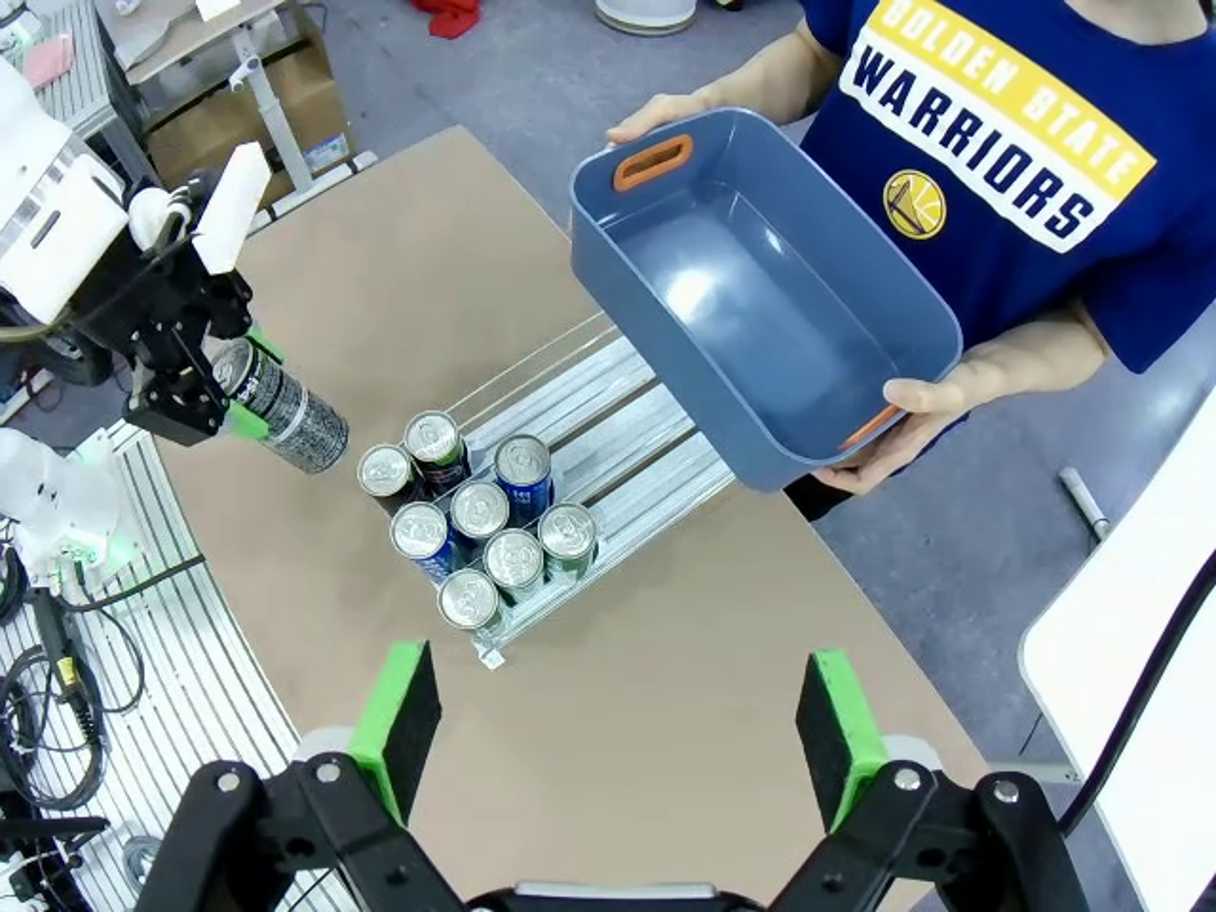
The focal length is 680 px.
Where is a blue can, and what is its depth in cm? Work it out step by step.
Location: (521, 460)
Opposite edges: (499, 482), (550, 478)
Size in pixels = √((550 − 499)² + (482 − 478)²) = 51 px
Physical size ≈ 4.6 cm
Depth = focal length × physical size ÷ size in pixels = 680 × 4.6 ÷ 51 = 61.3 cm
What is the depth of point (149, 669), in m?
0.777
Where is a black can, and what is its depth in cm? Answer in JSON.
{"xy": [306, 432], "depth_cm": 44.9}
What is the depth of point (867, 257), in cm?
50.4
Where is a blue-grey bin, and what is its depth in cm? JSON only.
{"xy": [770, 304], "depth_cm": 56.2}
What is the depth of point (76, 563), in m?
0.776
